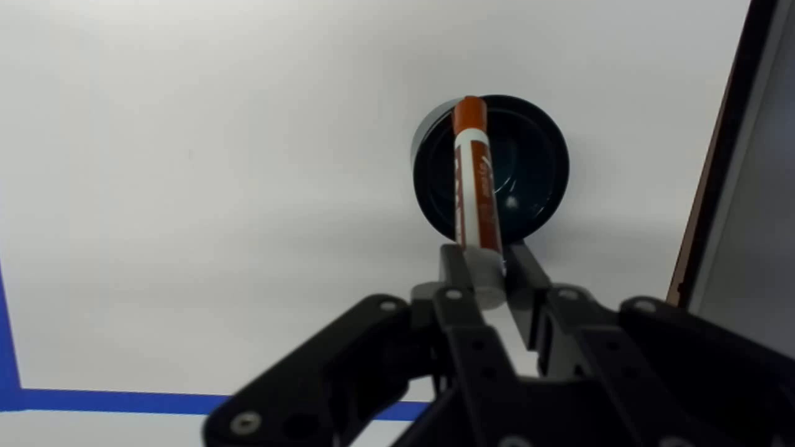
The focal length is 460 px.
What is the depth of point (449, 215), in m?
0.319
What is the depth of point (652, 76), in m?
0.375
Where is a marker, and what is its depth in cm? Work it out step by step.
Pixel: (479, 239)
Opposite edges: (455, 205), (495, 200)
Apparent span = √((495 - 455)² + (205 - 200)²) = 40 px
Actual span ≈ 1.7 cm
Distance = focal length × actual span / apparent span = 460 × 1.7 / 40 = 19.6 cm
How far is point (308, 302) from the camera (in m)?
0.420
